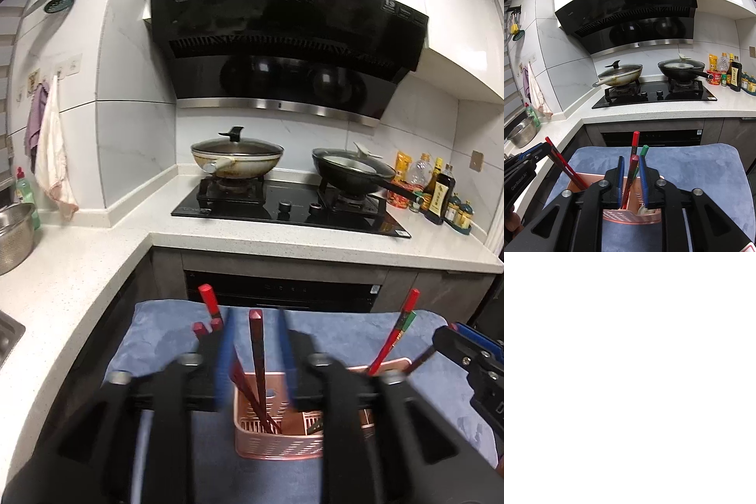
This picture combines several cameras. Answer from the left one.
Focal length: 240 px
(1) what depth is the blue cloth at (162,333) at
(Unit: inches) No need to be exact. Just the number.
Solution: 15
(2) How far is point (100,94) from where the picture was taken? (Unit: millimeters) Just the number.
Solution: 412
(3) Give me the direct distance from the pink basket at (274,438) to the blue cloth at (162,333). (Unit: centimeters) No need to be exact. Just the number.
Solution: 30
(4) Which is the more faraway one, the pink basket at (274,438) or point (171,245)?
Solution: point (171,245)
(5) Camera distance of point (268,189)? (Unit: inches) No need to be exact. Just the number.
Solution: 36
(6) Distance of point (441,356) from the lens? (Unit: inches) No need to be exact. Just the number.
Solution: 13
